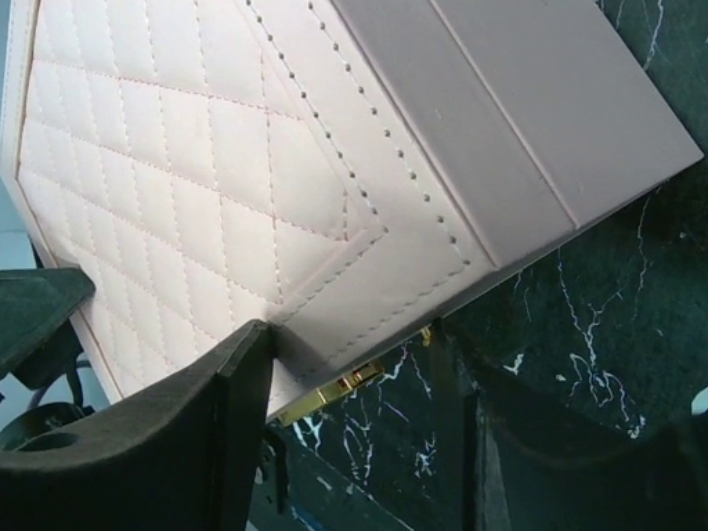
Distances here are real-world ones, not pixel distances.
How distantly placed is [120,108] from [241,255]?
0.064 metres

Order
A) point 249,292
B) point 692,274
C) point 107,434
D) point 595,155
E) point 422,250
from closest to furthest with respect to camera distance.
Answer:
point 107,434 → point 422,250 → point 595,155 → point 249,292 → point 692,274

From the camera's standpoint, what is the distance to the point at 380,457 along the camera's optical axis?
1.060ft

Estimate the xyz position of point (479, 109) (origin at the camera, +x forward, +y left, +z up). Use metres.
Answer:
(0.113, -0.024, 0.030)

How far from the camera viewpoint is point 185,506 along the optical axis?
7.7 cm

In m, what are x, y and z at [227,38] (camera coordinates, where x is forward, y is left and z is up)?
(0.129, 0.027, 0.049)

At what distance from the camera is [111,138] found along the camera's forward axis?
188 millimetres

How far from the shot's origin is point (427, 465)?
29.6 centimetres

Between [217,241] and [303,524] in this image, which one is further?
[303,524]

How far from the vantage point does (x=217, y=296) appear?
0.547ft

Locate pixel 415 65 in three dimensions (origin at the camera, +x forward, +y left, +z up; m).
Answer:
(0.109, -0.011, 0.037)

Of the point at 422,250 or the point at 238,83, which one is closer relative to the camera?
the point at 422,250

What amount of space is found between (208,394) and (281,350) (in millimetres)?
56

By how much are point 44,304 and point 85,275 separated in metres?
0.019

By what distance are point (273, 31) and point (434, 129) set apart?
0.131 ft

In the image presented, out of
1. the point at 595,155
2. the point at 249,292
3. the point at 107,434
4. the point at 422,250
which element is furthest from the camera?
the point at 249,292

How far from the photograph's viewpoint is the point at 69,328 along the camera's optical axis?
30.2 cm

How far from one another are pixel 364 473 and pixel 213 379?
0.260m

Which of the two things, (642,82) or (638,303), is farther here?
(638,303)

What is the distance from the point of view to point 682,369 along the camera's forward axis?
0.187 m

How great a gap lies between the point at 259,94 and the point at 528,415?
8.5cm

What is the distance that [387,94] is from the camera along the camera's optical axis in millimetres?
103

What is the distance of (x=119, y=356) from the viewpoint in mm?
245
